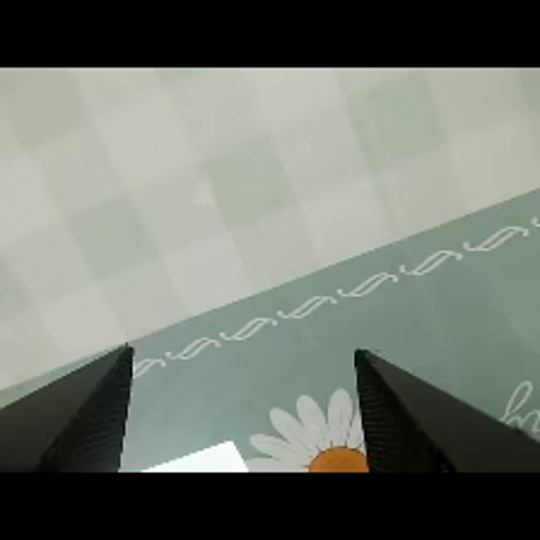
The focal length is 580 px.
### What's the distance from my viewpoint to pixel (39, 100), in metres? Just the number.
0.286

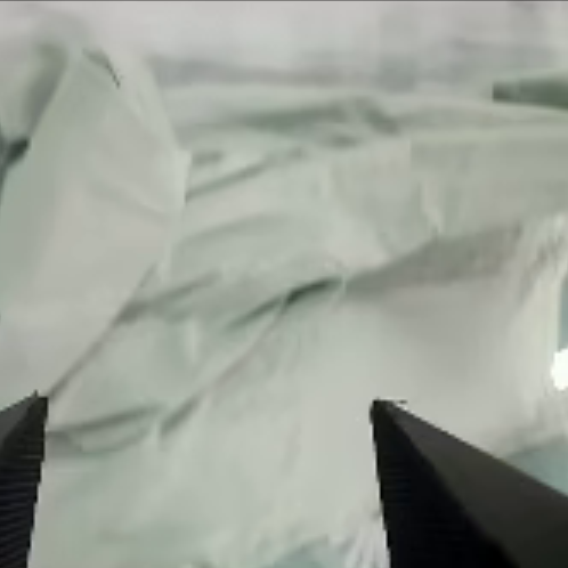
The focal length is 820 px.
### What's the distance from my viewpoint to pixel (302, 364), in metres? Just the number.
0.474

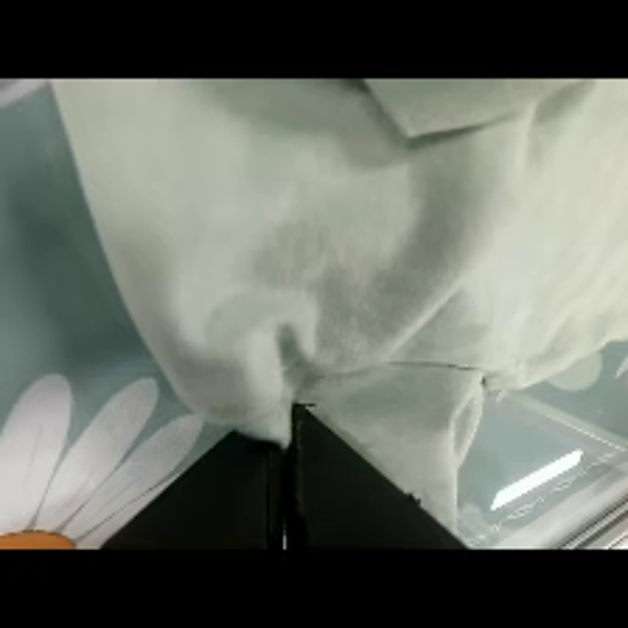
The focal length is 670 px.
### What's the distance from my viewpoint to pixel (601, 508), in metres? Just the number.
0.417

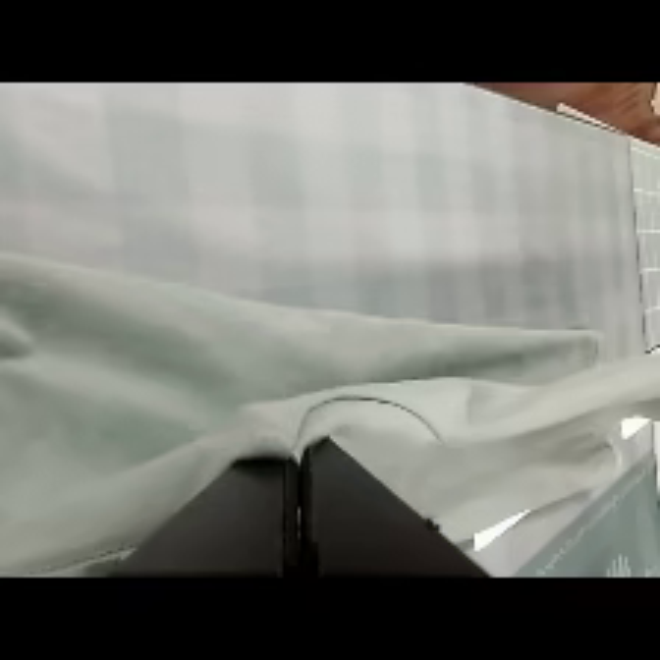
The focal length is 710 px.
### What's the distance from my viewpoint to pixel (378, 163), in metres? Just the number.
0.443

